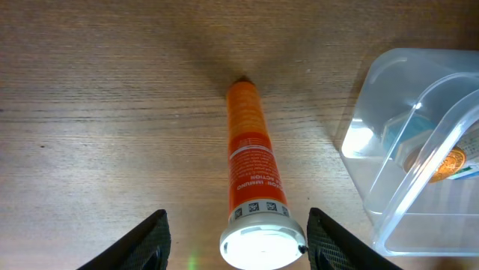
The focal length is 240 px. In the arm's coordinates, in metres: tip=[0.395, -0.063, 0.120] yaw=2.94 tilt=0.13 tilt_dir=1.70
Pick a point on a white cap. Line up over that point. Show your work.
White cap: at (263, 240)
Spot straight below the gripper: (238, 221)
Offset right in the image ~ 0.008 m
Offset up in the image ~ -0.001 m
Image right, in the arm's axes = (cos(yaw), sin(yaw)) = (cos(2.94), sin(2.94)) = (-0.980, 0.200)
Image up, in the arm's axes = (-sin(yaw), cos(yaw)) = (-0.200, -0.980)
Move = offset right * image right + offset up * image up = 0.008 * (-0.980, 0.200) + (-0.001) * (-0.200, -0.980) = (-0.008, 0.003) m
New position = tip + move = (0.395, -0.063) + (-0.008, 0.003) = (0.387, -0.060) m
Distance to move = sqrt((-0.008)**2 + 0.003**2) = 0.009 m
Already lined up (within 0.02 m)? 0.009 < 0.02, so yes
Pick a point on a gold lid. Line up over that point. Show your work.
Gold lid: at (453, 162)
Spot straight below the gripper: (238, 221)
Offset right in the image ~ 0.168 m
Offset up in the image ~ -0.036 m (measured parallel to the ground, though from here the point appears above the landing spot)
Image right, in the arm's axes = (cos(yaw), sin(yaw)) = (cos(2.94), sin(2.94)) = (-0.980, 0.200)
Image up, in the arm's axes = (-sin(yaw), cos(yaw)) = (-0.200, -0.980)
Move = offset right * image right + offset up * image up = 0.168 * (-0.980, 0.200) + (-0.036) * (-0.200, -0.980) = (-0.157, 0.069) m
New position = tip + move = (0.395, -0.063) + (-0.157, 0.069) = (0.238, 0.006) m
Distance to move = sqrt((-0.157)**2 + 0.069**2) = 0.171 m
Already lined up (within 0.02 m)? 0.171 >= 0.02, so no
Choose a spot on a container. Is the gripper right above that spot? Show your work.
Container: at (420, 91)
Spot straight below the gripper: (238, 221)
Offset right in the image ~ 0.107 m
Offset up in the image ~ 0.027 m
Image right, in the arm's axes = (cos(yaw), sin(yaw)) = (cos(2.94), sin(2.94)) = (-0.980, 0.200)
Image up, in the arm's axes = (-sin(yaw), cos(yaw)) = (-0.200, -0.980)
Move = offset right * image right + offset up * image up = 0.107 * (-0.980, 0.200) + 0.027 * (-0.200, -0.980) = (-0.110, -0.005) m
New position = tip + move = (0.395, -0.063) + (-0.110, -0.005) = (0.285, -0.068) m
Distance to move = sqrt((-0.110)**2 + (-0.005)**2) = 0.110 m
Lined up (within 0.02 m)? 0.110 >= 0.02, so no
